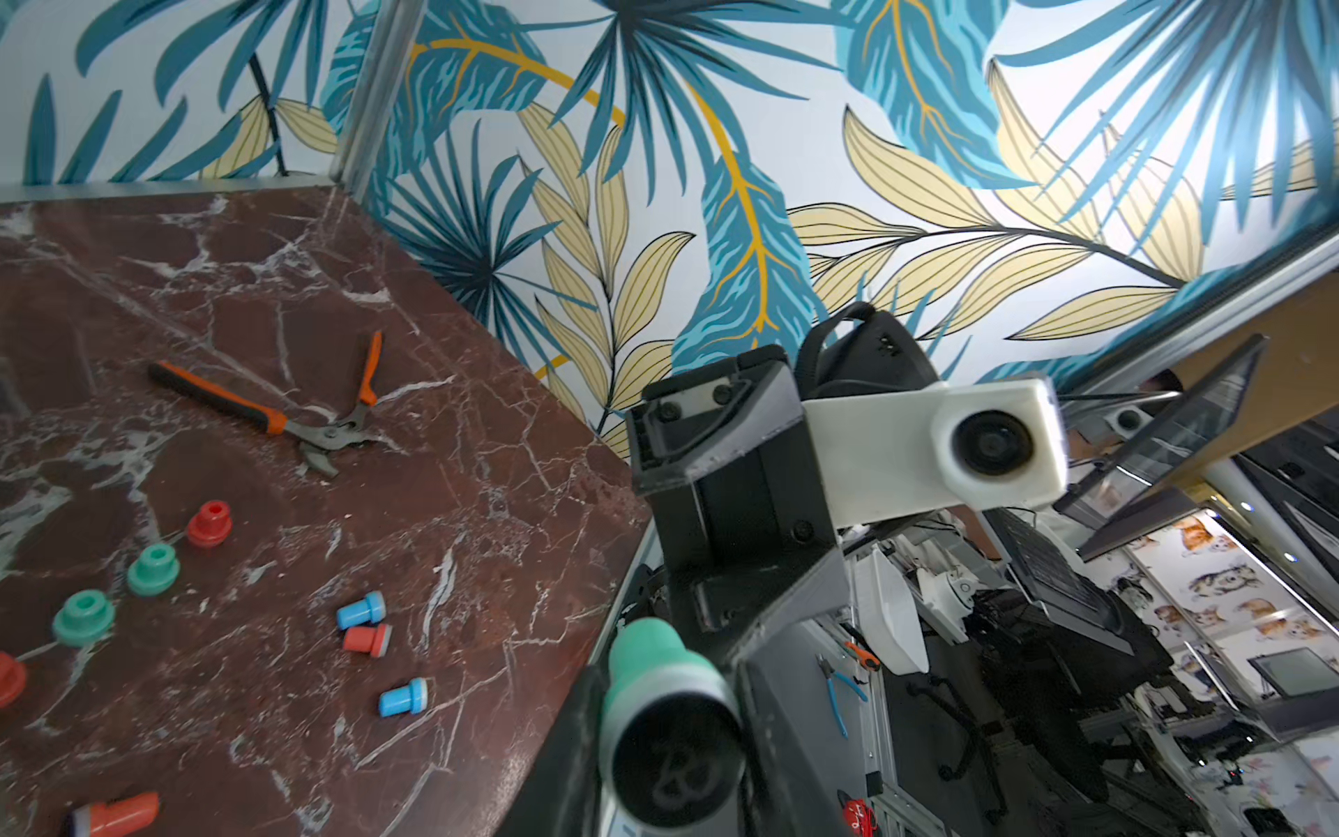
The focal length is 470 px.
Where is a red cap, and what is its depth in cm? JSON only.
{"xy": [210, 524], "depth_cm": 37.8}
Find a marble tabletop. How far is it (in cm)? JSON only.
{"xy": [471, 508], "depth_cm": 57.9}
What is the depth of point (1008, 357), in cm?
65.6
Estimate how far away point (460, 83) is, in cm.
69.6
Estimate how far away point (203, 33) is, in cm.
51.4
